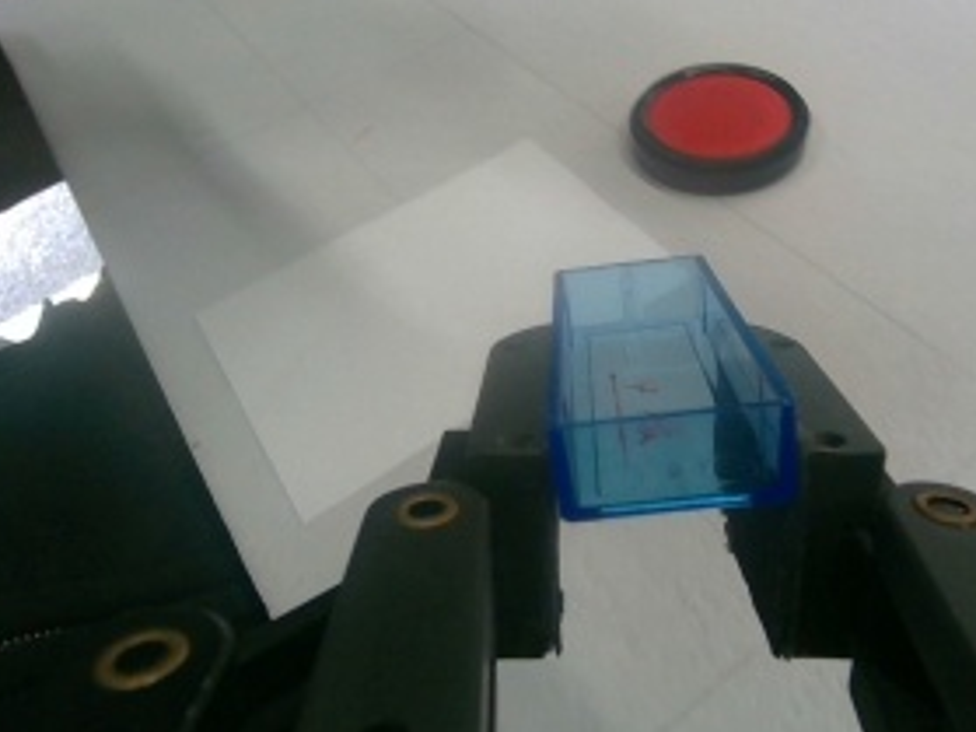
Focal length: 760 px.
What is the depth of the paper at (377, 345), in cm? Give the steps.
Physical size ~ 14.7 cm
Opposite edges: (249, 419), (614, 211)
Apparent size = sqrt((614 - 249)**2 + (419 - 211)**2) = 420 px
Distance from the camera = focal length * physical size / apparent size = 760 * 14.7 / 420 = 26.6 cm
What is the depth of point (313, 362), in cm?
25.7
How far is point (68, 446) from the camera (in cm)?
24.8
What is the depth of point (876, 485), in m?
0.074
